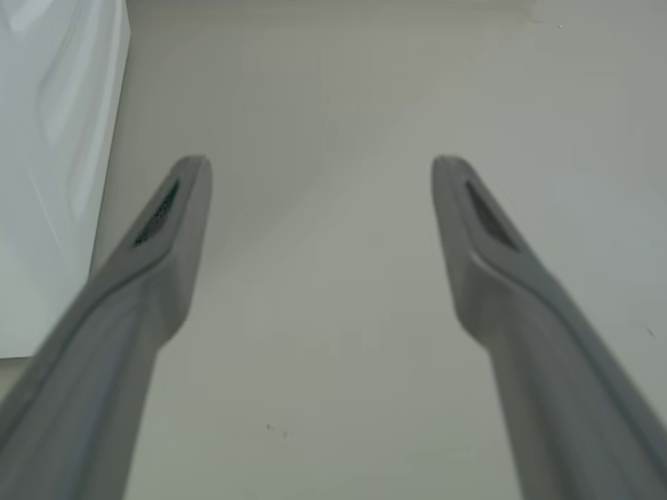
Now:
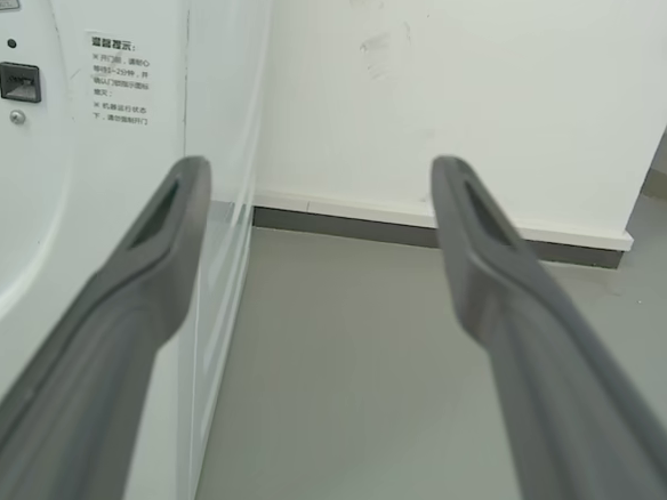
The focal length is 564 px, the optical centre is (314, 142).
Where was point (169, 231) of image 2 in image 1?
on the gripper
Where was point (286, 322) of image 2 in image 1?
[179, 94]
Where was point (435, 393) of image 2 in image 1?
[349, 143]
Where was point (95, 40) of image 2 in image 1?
out of view
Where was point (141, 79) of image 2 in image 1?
out of view
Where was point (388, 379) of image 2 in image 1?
[298, 136]
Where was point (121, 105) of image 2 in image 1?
out of view
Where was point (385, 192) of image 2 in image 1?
out of view
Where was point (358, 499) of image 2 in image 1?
[271, 257]
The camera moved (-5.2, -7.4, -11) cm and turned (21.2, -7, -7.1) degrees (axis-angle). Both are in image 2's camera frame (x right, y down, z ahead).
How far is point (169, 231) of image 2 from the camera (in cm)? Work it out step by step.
Match in image 1: it moves with the camera, so can't triangulate
Depth by eye ~ 9.2 cm
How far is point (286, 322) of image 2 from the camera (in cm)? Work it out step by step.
Match in image 1: (179, 94)
Lens distortion: small
Without the rotation = (179, 94) rotated by (-21.2, 7, 7.1) degrees = (241, 293)
Parallax in x = 241 - 286 = -45 px
Pixels from centre = 241 - 314 = -73 px
Depth = (focal length * move right - pixels from centre * move ahead) / parallax = (564 * (-5.2) - (-73) * (-11)) / (-45) = (-2932.8 - 803) / (-45) = -3735.8 / (-45) = 83.0 cm
